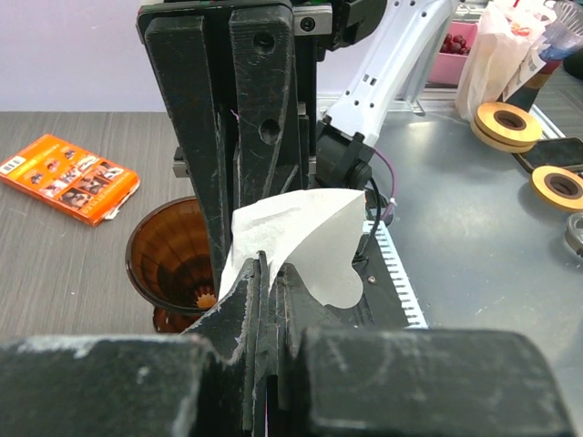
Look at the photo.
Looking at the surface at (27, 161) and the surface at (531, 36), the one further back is the surface at (531, 36).
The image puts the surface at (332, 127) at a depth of 0.483 meters.
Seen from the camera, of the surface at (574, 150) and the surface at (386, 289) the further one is the surface at (574, 150).
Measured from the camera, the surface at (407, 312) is 0.505 meters away.
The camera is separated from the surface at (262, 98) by 0.151 meters.
